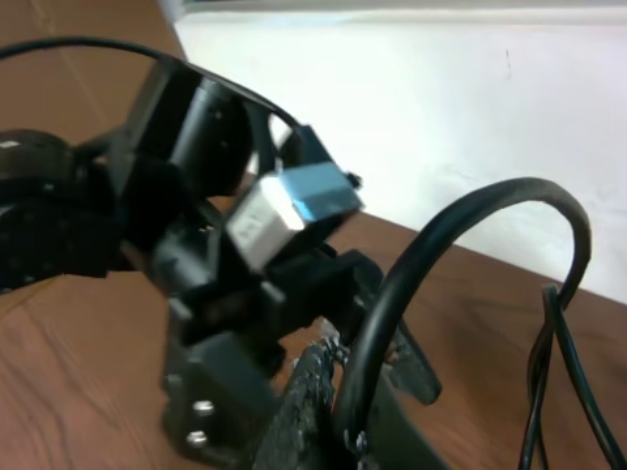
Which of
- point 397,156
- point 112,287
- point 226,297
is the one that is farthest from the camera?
point 112,287

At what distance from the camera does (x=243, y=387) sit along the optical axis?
163 mm

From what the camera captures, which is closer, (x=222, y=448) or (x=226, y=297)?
(x=222, y=448)

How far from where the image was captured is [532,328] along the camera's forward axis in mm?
552

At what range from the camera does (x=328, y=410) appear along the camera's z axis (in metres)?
0.07

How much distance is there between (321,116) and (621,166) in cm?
45.9

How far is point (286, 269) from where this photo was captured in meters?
0.22

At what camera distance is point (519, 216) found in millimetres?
581

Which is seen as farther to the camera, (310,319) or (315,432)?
(310,319)

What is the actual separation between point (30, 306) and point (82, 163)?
2.560 ft

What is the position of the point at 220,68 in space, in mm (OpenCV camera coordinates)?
(-191, -342, 875)

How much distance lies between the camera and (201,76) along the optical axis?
22.7 cm

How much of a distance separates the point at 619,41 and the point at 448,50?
0.18 m

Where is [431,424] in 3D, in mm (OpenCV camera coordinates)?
(139, 223, 491)

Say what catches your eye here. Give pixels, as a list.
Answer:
- black cable (442, 248)

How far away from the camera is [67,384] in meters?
0.67

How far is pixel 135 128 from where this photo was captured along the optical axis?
9.06 inches

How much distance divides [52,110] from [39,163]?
2.379ft
